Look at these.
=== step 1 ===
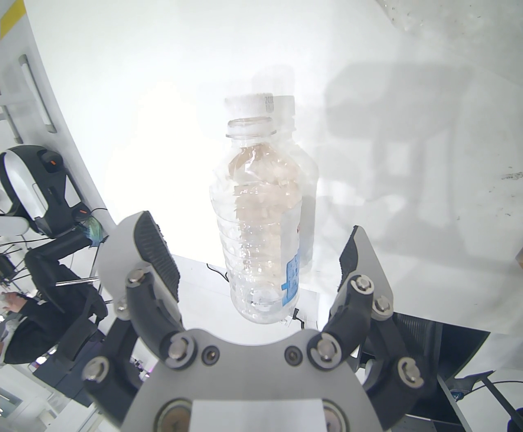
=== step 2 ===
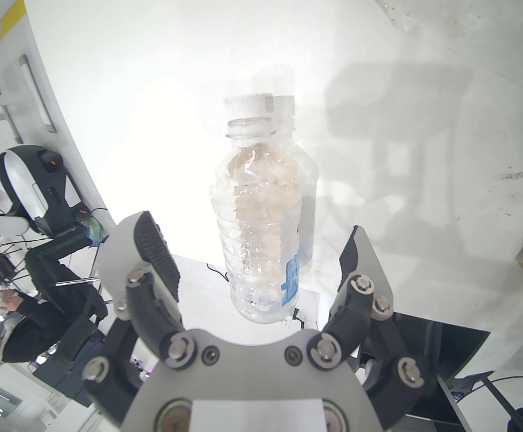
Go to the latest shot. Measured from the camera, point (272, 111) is 14 centimeters away.
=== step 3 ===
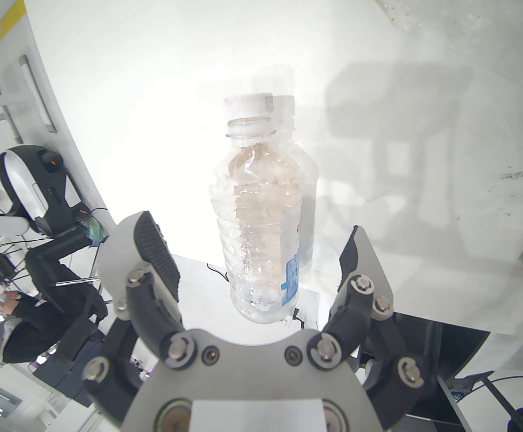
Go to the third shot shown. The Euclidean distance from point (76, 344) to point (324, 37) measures 199 centimeters.
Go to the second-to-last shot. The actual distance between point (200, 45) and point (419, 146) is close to 16 centimeters.
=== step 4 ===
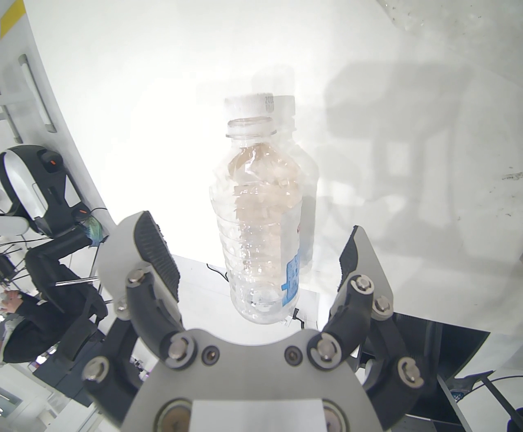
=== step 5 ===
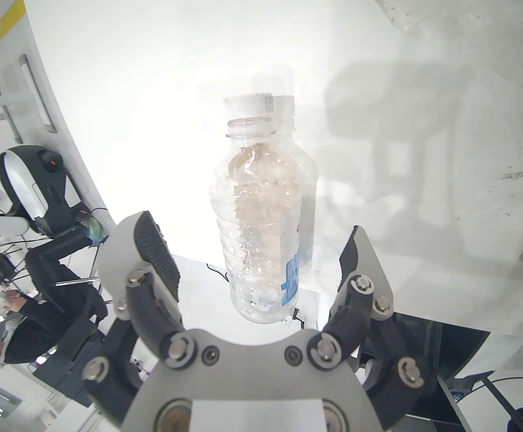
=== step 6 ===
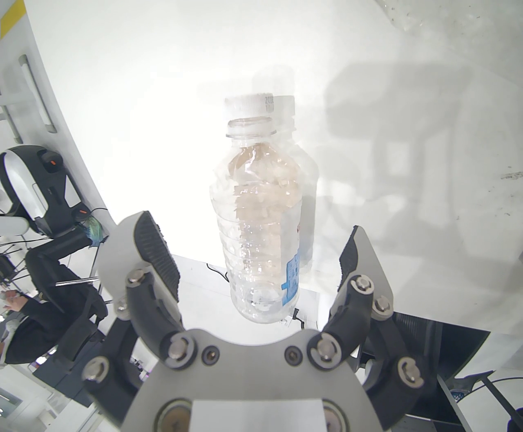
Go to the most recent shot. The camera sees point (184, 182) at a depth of 21 centimeters.
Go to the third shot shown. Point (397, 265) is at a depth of 16 centimeters.
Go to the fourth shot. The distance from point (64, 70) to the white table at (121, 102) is 9 centimeters.
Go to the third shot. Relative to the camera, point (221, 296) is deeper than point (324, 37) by 136 centimeters.
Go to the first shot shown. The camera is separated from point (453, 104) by 10 centimeters.
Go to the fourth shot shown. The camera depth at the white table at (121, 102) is 18 centimeters.
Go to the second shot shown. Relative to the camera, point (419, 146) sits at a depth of 12 centimeters.
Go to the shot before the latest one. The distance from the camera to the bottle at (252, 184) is 14 centimeters.
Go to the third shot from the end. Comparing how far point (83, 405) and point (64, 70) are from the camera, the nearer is point (64, 70).
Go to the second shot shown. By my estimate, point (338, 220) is 16 centimeters from the camera.
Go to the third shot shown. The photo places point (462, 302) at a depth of 16 centimeters.
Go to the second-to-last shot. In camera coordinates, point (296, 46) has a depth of 11 centimeters.
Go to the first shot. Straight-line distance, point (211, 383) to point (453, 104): 17 centimeters.
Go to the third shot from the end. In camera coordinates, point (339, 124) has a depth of 13 centimeters.
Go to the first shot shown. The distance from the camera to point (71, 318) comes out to 127 centimeters.
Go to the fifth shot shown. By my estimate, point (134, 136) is 20 centimeters from the camera.
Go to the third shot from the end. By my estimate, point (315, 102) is 13 centimeters from the camera.
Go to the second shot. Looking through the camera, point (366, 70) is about 11 centimeters away.
